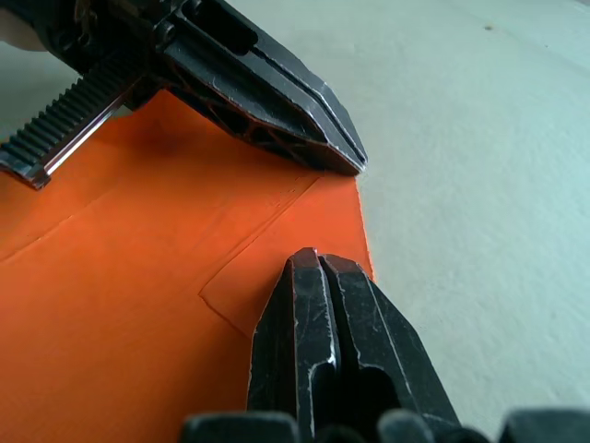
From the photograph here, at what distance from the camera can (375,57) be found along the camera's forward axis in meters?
0.157

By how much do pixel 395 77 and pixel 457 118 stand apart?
3.2 cm

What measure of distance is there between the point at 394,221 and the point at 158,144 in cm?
8.6

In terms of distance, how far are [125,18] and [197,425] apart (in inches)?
4.17

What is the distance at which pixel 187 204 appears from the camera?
0.115 metres

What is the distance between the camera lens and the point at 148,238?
109 mm

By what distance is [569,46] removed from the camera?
163mm

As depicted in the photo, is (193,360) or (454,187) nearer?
(193,360)

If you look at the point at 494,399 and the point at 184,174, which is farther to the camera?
the point at 184,174

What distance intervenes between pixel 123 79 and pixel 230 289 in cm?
7.1

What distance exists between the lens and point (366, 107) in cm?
14.1

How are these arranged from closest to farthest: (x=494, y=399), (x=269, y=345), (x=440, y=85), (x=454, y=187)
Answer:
(x=269, y=345), (x=494, y=399), (x=454, y=187), (x=440, y=85)

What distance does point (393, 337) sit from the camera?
0.065m

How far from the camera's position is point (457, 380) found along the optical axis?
8.9cm

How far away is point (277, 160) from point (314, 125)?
0.83 inches

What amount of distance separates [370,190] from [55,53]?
0.107 m

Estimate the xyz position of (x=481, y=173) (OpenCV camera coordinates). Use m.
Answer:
(0.064, -0.016, 0.124)

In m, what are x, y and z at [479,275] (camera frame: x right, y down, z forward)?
(0.054, 0.016, 0.104)

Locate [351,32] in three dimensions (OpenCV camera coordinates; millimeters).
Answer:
(26, -87, 168)

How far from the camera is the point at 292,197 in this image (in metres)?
0.116

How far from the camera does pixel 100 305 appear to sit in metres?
0.098

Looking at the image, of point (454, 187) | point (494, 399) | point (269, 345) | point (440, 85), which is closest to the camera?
point (269, 345)
